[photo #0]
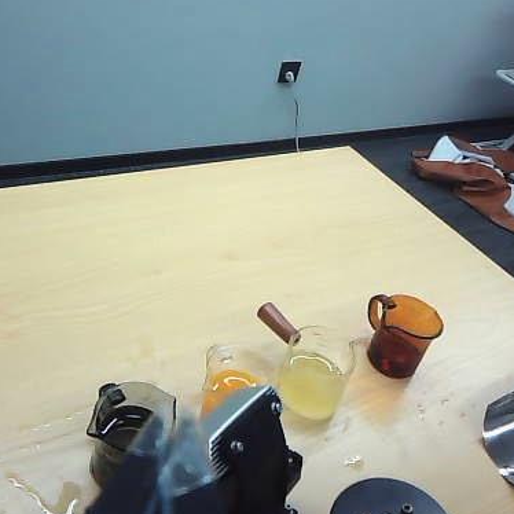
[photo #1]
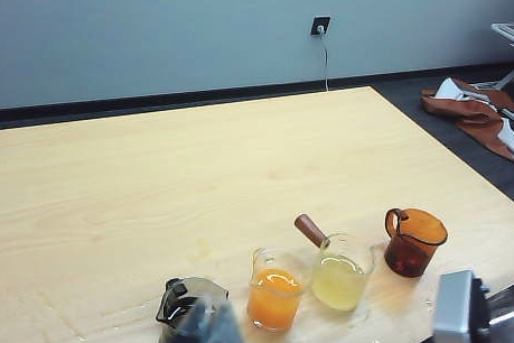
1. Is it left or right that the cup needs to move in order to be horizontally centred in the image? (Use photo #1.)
Left
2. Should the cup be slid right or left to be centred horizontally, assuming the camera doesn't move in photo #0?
Left
